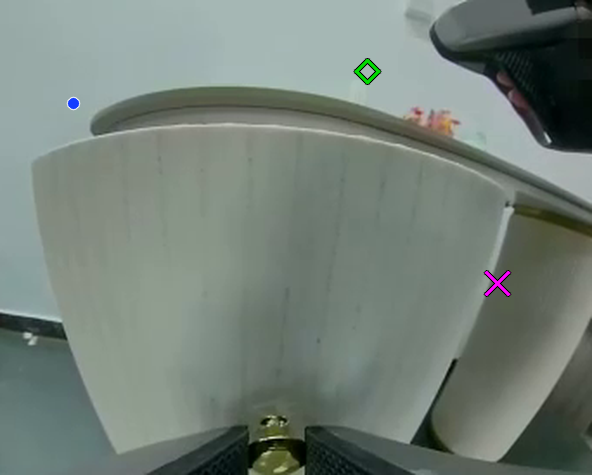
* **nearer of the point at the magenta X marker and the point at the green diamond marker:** the point at the magenta X marker
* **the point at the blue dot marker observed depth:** 0.714 metres
